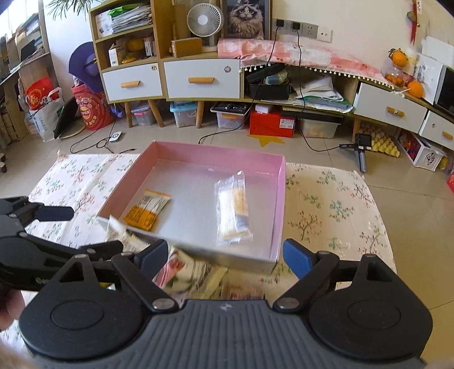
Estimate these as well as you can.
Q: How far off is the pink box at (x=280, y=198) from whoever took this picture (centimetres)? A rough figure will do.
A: 30
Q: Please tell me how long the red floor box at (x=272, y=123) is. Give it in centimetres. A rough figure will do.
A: 23
